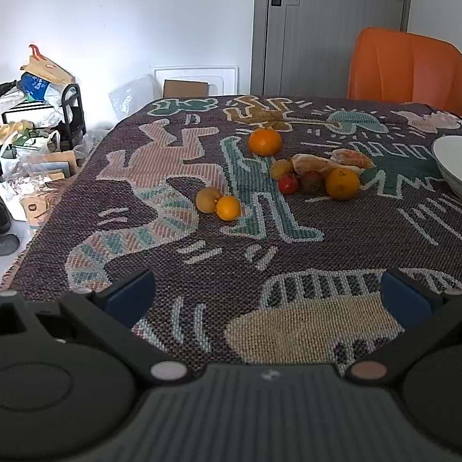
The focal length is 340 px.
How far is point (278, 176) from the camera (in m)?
0.393
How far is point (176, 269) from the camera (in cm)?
27.2
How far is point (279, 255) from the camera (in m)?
0.296
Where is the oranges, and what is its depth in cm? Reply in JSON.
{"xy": [265, 141], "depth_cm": 44.4}
